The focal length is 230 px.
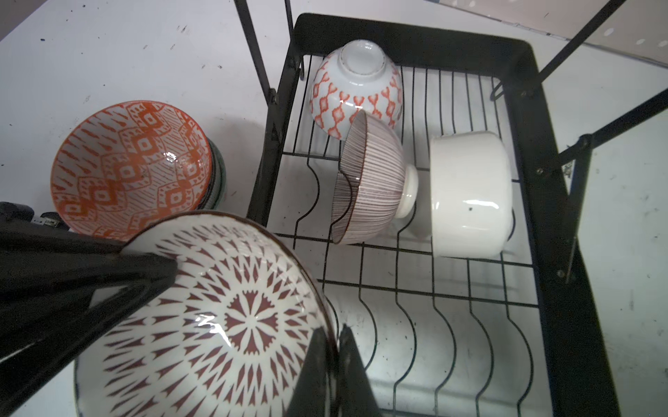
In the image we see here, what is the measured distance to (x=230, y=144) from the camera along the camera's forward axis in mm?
300

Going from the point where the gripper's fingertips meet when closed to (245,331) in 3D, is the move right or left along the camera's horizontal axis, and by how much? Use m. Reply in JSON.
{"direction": "left", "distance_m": 0.050}

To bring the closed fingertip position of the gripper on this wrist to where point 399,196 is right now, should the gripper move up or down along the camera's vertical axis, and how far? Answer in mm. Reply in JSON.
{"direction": "up", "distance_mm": 57}

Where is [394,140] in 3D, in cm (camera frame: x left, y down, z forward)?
(-4.7, -4.6, 17.9)

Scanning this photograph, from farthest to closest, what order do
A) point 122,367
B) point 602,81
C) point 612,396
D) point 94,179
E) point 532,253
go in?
point 602,81, point 532,253, point 94,179, point 612,396, point 122,367

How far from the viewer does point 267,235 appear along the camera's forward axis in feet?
0.358

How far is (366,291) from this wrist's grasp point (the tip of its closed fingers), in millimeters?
156

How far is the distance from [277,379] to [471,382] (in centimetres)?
19.6

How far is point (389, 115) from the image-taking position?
0.850 feet

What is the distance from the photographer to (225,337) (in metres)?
0.138

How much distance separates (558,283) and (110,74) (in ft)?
1.923

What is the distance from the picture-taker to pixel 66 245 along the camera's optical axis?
92mm

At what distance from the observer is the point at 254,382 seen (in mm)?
129

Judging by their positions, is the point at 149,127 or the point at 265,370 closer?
the point at 265,370

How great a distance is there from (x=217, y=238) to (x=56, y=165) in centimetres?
17.3

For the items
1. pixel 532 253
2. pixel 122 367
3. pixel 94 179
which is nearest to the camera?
pixel 122 367

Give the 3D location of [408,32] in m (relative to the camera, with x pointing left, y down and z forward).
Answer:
(-0.092, -0.194, 0.283)

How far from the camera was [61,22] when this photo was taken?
365 millimetres

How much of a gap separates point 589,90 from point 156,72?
2.067 feet

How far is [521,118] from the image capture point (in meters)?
0.279

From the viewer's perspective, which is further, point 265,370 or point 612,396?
point 612,396

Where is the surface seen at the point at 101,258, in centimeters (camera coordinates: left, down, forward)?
(9.3, 2.0, 9.4)

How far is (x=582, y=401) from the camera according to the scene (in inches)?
7.21

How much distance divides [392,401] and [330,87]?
0.956 ft

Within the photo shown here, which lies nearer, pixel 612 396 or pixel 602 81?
pixel 612 396

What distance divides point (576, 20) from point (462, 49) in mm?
277

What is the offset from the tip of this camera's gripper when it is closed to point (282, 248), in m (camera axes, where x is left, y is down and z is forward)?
(0.022, -0.032, 0.012)
